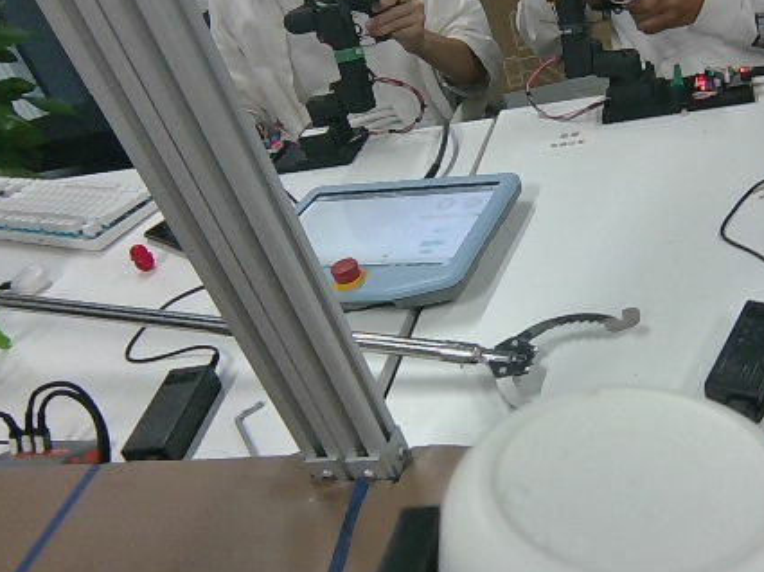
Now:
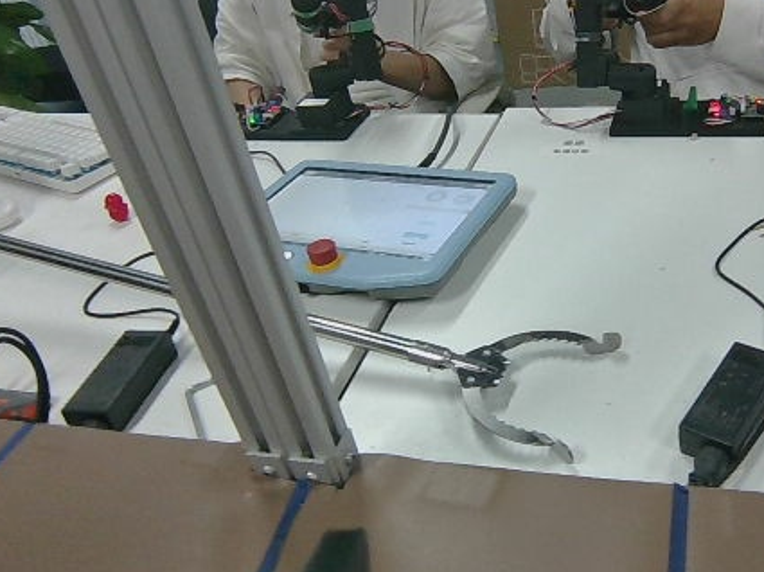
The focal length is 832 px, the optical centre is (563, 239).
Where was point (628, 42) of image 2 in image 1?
[607, 30]
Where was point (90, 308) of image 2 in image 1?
[132, 354]
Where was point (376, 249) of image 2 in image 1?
[396, 261]
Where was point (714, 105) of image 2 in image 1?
[699, 79]
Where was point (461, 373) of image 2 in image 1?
[492, 365]
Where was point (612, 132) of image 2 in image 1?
[604, 119]
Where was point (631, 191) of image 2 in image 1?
[630, 173]
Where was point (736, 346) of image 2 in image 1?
[749, 304]
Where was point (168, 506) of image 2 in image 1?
[239, 520]
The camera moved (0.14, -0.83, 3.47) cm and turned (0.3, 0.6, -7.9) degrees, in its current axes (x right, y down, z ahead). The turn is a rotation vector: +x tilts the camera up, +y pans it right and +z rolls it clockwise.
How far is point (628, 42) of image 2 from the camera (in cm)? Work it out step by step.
In image 1: (607, 30)
Lens distortion: small
Without the rotation = (607, 30) rotated by (-0.3, -0.6, 7.9) degrees = (626, 42)
Shift in x = 626 − 628 = -2 px, too small to triangulate
Depth by eye ≈ 118.6 cm
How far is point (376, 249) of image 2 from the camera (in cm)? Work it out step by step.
In image 1: (396, 261)
Lens distortion: small
Without the rotation = (396, 261) rotated by (-0.3, -0.6, 7.9) degrees = (385, 242)
Shift in x = 385 − 376 = 9 px, too small to triangulate
Depth by eye ≈ 83.6 cm
